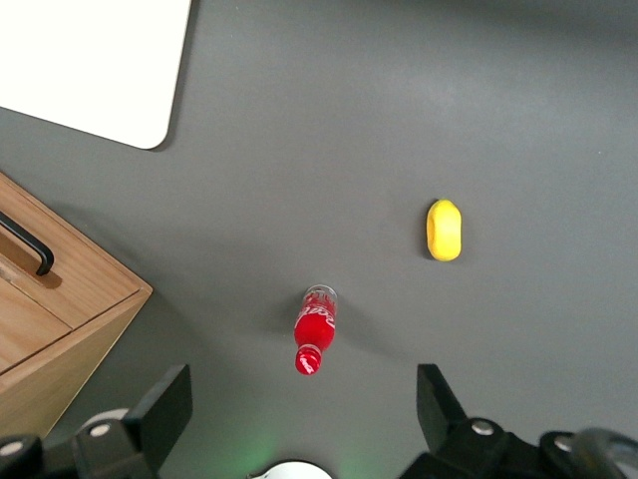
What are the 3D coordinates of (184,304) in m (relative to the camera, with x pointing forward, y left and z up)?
(0.608, 0.220, -0.103)

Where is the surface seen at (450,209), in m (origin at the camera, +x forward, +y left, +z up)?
(0.521, -0.172, 0.042)

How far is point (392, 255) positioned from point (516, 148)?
0.752 feet

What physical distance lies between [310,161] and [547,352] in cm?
47.4

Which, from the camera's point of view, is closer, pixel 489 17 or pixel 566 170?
pixel 489 17

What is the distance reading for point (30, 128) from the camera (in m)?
0.556

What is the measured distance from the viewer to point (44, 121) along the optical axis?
0.552 meters

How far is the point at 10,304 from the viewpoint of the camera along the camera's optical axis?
0.415 meters

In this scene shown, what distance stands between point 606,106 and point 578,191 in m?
0.116

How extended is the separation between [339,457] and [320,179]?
0.477 metres

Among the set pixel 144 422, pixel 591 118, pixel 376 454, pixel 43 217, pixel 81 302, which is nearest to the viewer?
pixel 144 422

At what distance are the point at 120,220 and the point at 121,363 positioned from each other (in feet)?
0.808

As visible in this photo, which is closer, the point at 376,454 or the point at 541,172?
the point at 541,172

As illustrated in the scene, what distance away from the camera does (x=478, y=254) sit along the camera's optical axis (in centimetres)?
56.8

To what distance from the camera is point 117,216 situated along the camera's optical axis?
1.905ft

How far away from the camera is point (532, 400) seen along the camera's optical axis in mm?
619

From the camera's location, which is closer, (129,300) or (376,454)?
(129,300)

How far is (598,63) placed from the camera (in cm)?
50.3

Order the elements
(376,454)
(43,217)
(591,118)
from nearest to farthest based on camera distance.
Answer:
(591,118)
(43,217)
(376,454)

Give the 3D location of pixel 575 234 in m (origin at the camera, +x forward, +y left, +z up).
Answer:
(0.555, -0.367, 0.009)

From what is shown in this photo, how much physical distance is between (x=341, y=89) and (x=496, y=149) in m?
0.231

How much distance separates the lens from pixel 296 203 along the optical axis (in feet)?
1.846

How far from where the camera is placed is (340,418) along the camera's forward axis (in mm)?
642
